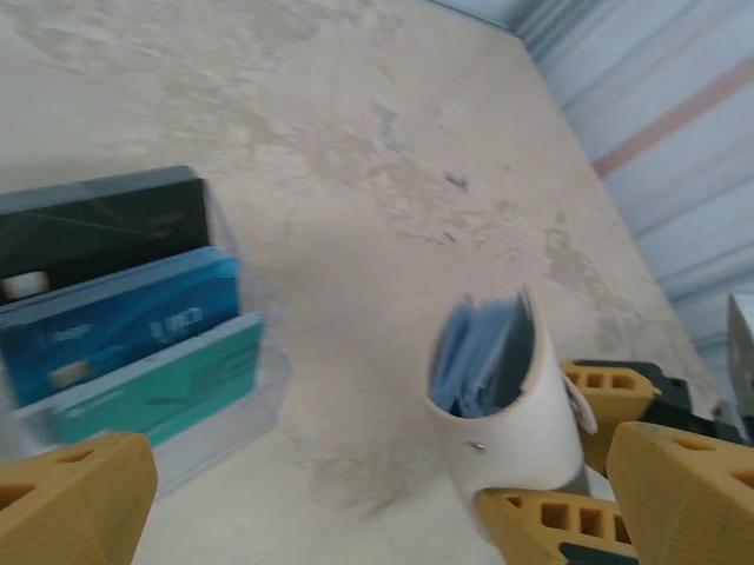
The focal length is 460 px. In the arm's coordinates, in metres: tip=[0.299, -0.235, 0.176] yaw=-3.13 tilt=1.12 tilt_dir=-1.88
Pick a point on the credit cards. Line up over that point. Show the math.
Credit cards: at (118, 318)
Where the gripper would land: (180, 513)
Offset right in the picture ≈ -0.051 m
Offset up in the picture ≈ 0.061 m
Picture right, in the arm's axes = (cos(yaw), sin(yaw)) = (cos(-3.13), sin(-3.13)) = (-1.000, -0.012)
Picture up, in the arm's axes = (-sin(yaw), cos(yaw)) = (0.012, -1.000)
Move = offset right · picture right + offset up · picture up = -0.051 · (-1.000, -0.012) + 0.061 · (0.012, -1.000) = (0.052, -0.060) m
Target = tip + move = (0.299, -0.235) + (0.052, -0.060) = (0.351, -0.295) m
Distance to move = √(0.052² + (-0.060)²) = 0.079 m
Lined up before the move (within 0.02 m)? 0.079 ≥ 0.02, so no
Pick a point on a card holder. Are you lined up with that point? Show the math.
Card holder: at (518, 412)
Where the gripper would land: (180, 513)
Offset right in the picture ≈ 0.059 m
Offset up in the picture ≈ 0.020 m
Picture right, in the arm's axes = (cos(yaw), sin(yaw)) = (cos(-3.13), sin(-3.13)) = (-1.000, -0.012)
Picture up, in the arm's axes = (-sin(yaw), cos(yaw)) = (0.012, -1.000)
Move = offset right · picture right + offset up · picture up = 0.059 · (-1.000, -0.012) + 0.020 · (0.012, -1.000) = (-0.059, -0.021) m
Target = tip + move = (0.299, -0.235) + (-0.059, -0.021) = (0.240, -0.256) m
Distance to move = √((-0.059)² + (-0.021)²) = 0.063 m
Lined up (within 0.02 m)? 0.063 ≥ 0.02, so no
